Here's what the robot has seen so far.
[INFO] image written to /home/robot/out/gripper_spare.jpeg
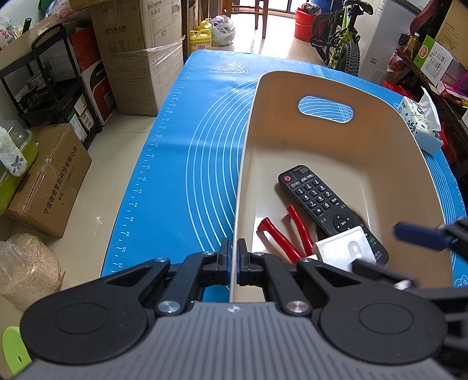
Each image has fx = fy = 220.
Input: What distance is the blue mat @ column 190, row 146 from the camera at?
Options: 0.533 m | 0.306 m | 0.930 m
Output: 0.306 m
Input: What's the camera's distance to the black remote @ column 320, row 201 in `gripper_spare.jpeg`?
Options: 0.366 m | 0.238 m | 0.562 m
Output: 0.238 m
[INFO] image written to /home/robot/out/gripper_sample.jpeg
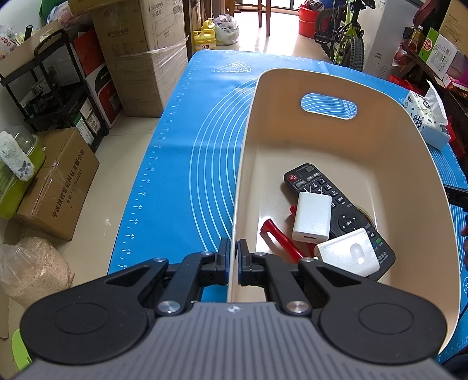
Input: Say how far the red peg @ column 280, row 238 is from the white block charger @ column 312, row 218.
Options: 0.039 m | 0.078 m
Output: 0.039 m
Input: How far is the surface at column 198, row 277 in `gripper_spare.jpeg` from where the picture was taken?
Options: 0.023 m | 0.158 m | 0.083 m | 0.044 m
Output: 0.083 m
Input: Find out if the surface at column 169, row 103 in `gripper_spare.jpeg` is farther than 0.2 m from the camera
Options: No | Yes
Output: Yes
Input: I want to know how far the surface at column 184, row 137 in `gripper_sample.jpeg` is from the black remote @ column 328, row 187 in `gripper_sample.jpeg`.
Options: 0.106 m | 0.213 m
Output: 0.213 m
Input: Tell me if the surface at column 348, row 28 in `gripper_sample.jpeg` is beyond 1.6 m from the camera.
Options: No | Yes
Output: No
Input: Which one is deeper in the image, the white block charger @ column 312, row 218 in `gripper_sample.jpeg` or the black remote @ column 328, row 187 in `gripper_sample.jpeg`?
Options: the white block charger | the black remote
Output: the black remote
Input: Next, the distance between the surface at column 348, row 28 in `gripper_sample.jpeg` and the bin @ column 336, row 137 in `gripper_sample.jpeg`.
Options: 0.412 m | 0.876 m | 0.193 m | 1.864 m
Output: 0.876 m
